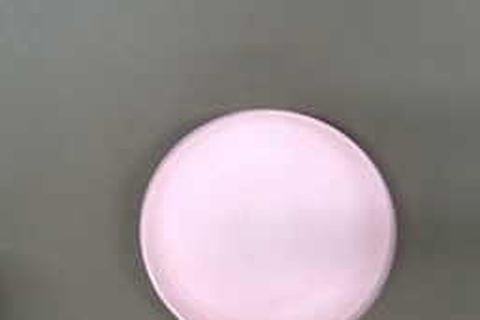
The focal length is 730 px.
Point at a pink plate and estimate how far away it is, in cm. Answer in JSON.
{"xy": [270, 224], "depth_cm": 59.1}
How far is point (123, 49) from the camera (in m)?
0.57
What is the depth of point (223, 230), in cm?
59.3
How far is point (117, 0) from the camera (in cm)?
56.6
